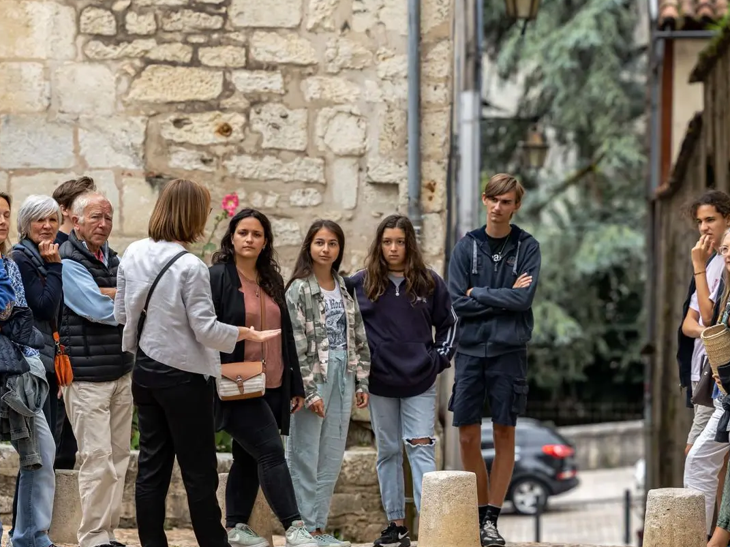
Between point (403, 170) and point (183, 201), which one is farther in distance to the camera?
point (403, 170)

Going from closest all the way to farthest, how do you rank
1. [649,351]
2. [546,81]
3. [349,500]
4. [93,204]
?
[93,204]
[349,500]
[649,351]
[546,81]

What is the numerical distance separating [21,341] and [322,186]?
18.9 feet

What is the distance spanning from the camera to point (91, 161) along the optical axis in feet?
58.7

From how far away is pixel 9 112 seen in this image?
1787 cm

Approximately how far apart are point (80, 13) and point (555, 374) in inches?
1254

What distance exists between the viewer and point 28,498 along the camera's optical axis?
1275cm

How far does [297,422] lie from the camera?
14.3m

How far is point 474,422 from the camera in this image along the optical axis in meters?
14.8

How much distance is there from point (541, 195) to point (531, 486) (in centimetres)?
1234

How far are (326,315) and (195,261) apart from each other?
324cm

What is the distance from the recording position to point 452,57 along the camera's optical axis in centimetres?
1827

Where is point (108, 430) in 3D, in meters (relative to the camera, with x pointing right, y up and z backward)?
(-1.25, -0.76, -13.21)

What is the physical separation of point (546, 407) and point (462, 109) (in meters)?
16.3

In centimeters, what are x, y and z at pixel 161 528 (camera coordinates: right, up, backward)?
(-84, -104, -1111)

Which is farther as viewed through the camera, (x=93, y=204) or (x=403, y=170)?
(x=403, y=170)

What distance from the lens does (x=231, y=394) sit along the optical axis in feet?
41.8

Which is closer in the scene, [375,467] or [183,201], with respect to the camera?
[183,201]

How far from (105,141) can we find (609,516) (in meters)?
21.5

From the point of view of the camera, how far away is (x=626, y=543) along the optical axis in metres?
29.7

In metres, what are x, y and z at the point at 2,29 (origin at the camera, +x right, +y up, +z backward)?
(-2.39, 1.61, -17.84)

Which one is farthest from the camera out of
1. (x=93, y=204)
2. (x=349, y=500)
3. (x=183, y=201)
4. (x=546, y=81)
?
(x=546, y=81)

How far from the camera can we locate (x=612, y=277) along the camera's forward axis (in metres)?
49.5
